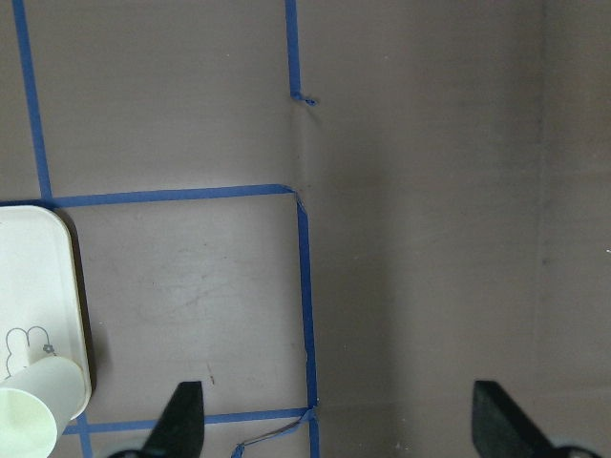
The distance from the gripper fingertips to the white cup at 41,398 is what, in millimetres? approx. 327 millimetres
